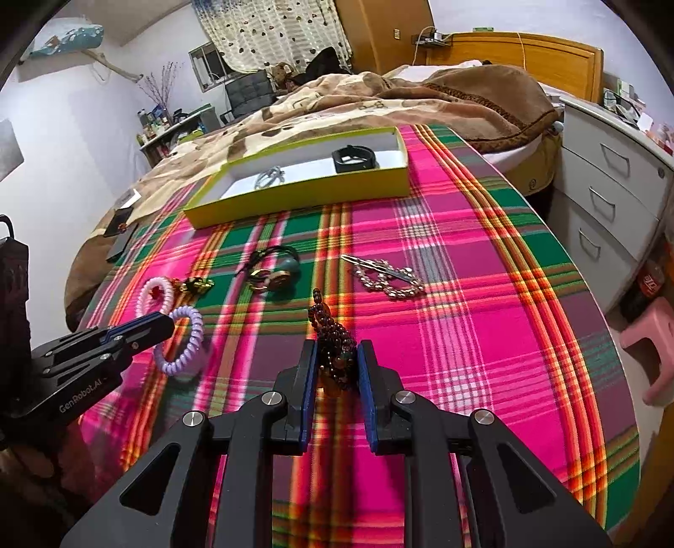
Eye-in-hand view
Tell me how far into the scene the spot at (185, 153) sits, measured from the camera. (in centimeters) Looks like 107.3 centimeters.
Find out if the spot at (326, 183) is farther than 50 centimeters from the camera no
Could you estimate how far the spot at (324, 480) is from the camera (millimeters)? 100 millimeters.
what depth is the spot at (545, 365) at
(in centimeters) 10.6 centimeters from the camera.
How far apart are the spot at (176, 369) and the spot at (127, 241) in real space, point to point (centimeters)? That's roughly 64.9 centimeters.
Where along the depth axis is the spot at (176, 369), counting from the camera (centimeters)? Its depth is about 15.0 centimeters.
